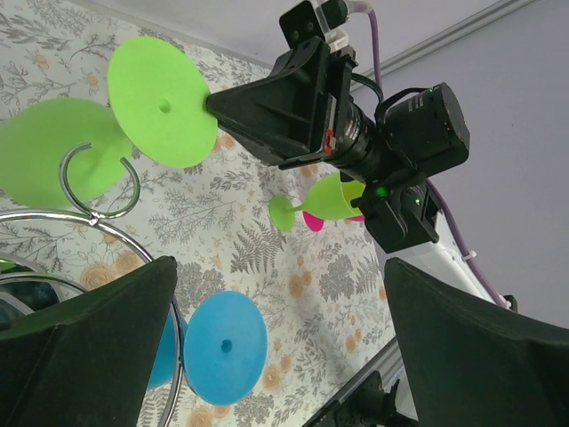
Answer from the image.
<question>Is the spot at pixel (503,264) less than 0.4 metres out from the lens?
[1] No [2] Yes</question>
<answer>[1]</answer>
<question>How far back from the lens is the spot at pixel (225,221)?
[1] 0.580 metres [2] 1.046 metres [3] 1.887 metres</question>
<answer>[1]</answer>
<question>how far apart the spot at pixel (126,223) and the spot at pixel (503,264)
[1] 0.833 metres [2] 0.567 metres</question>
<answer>[1]</answer>
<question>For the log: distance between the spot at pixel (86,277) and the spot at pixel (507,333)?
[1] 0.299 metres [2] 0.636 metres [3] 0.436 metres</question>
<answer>[3]</answer>
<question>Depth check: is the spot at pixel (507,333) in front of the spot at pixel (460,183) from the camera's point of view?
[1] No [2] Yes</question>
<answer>[2]</answer>
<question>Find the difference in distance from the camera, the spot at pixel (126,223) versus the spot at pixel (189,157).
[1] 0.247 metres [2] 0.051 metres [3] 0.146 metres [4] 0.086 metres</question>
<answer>[1]</answer>
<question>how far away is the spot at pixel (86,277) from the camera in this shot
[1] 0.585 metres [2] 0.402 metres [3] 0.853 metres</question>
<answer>[2]</answer>
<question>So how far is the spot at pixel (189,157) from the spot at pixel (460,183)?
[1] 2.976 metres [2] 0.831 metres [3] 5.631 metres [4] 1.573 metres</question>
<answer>[2]</answer>
